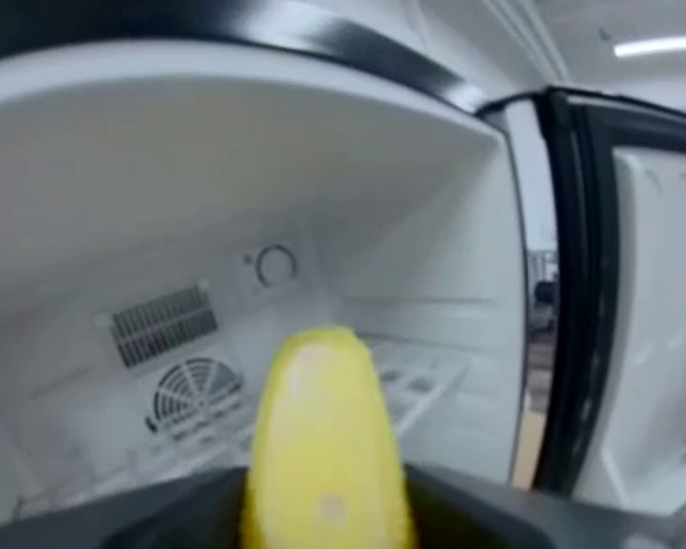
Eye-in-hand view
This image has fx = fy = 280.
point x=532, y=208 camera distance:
18.1 cm
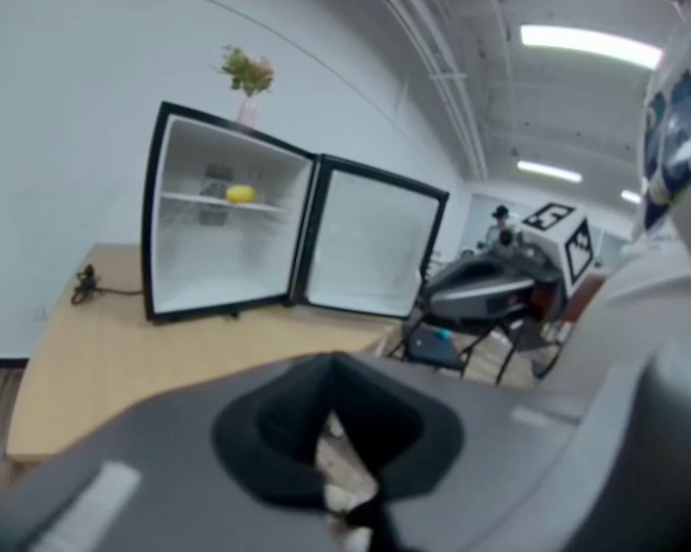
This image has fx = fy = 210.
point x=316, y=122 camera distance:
122.8 cm
